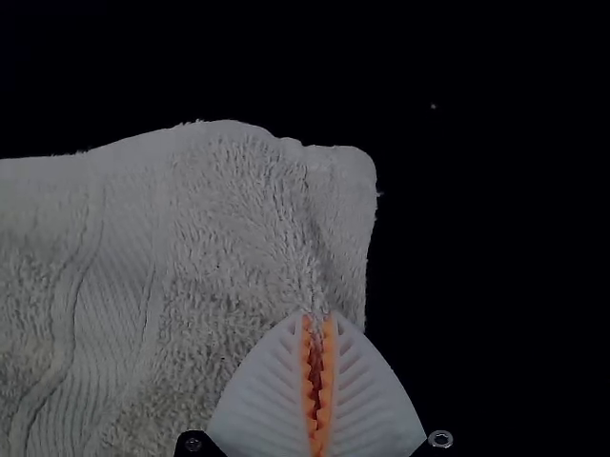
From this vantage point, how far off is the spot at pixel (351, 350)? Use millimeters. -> about 117 mm
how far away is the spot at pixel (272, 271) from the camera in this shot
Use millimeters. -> about 151 mm
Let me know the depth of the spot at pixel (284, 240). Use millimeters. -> about 154 mm
